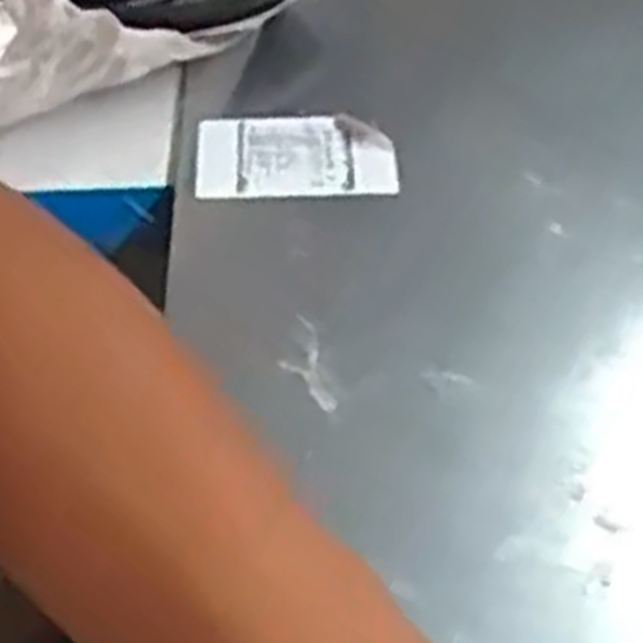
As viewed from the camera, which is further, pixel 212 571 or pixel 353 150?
pixel 353 150

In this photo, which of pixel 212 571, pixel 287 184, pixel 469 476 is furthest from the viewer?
pixel 287 184

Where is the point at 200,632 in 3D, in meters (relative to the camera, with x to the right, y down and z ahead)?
(-0.025, 0.064, 0.255)

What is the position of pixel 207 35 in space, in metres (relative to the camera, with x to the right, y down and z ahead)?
(-0.049, -0.123, 0.528)

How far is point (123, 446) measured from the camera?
27.4 centimetres

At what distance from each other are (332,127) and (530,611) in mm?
224

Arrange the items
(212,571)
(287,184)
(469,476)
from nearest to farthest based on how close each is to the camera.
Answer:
(212,571) → (469,476) → (287,184)

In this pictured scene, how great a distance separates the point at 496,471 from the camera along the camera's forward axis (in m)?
0.397

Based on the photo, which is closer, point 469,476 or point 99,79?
point 469,476

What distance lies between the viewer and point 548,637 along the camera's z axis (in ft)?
1.177

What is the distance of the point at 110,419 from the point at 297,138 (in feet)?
0.815

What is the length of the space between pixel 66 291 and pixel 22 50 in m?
0.213

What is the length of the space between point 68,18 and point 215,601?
0.280 m

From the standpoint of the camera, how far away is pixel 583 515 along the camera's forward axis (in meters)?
0.386

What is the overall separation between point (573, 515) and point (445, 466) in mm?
42

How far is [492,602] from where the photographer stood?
36.8 centimetres

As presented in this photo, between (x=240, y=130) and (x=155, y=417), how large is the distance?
25.4 centimetres

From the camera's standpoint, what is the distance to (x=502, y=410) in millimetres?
410

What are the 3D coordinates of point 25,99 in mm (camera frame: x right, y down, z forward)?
(-124, -93, 508)

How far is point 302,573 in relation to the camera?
25.5 cm

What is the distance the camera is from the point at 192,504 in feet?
0.863

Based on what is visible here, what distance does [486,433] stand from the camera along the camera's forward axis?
404 mm
